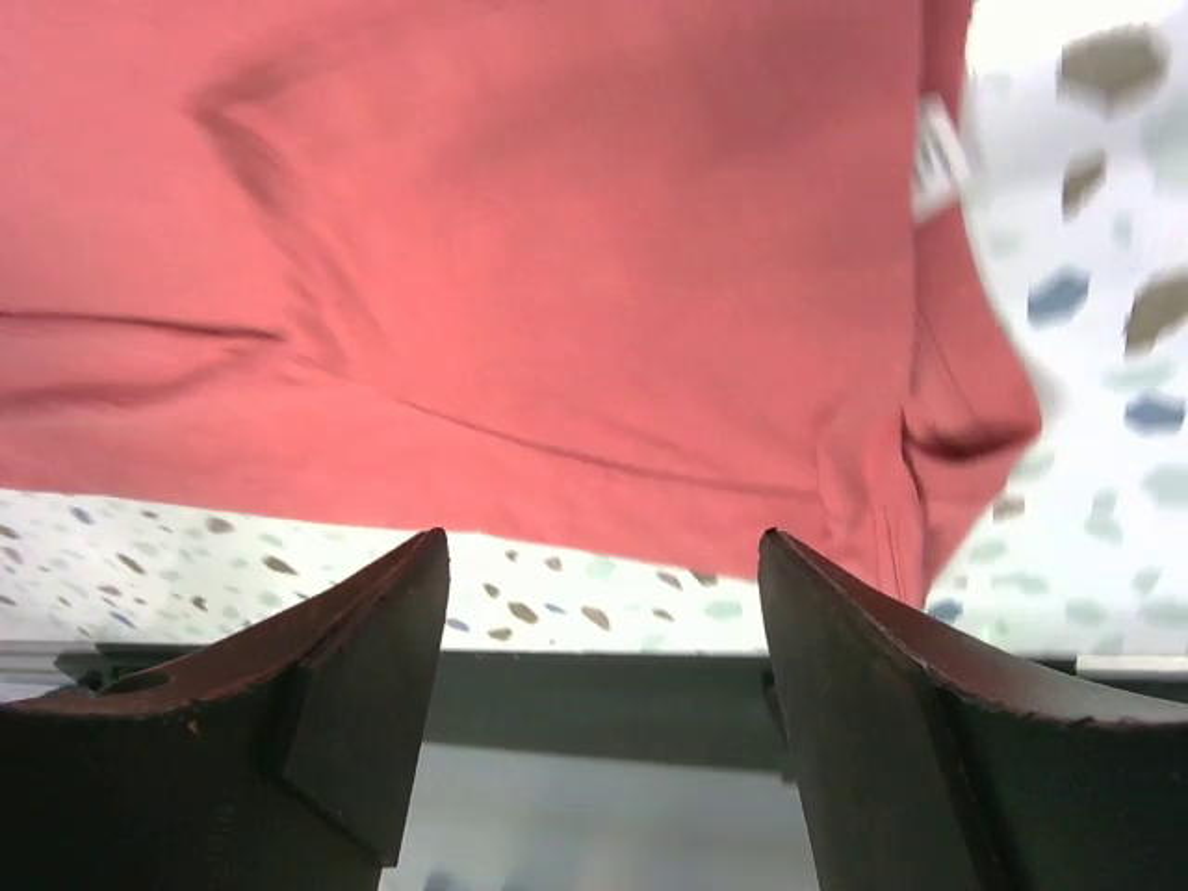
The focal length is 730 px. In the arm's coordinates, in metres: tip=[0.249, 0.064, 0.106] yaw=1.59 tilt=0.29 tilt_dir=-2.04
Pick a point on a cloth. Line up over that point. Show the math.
Cloth: at (520, 242)
Where the gripper would land: (691, 296)
Gap right in the picture: about -0.054 m
Gap up in the picture: about 0.011 m
Picture right, in the arm's axes = (cos(yaw), sin(yaw)) = (cos(1.59), sin(1.59)) = (-0.019, 1.000)
Picture up, in the arm's axes = (-sin(yaw), cos(yaw)) = (-1.000, -0.019)
Move = gap right * picture right + gap up * picture up = -0.054 * (-0.019, 1.000) + 0.011 * (-1.000, -0.019) = (-0.010, -0.054) m
New position = tip + move = (0.249, 0.064) + (-0.010, -0.054) = (0.239, 0.010) m
Distance to move = sqrt((-0.010)^2 + (-0.054)^2) = 0.055 m
Already lined up (within 0.02 m)? 0.055 >= 0.02, so no
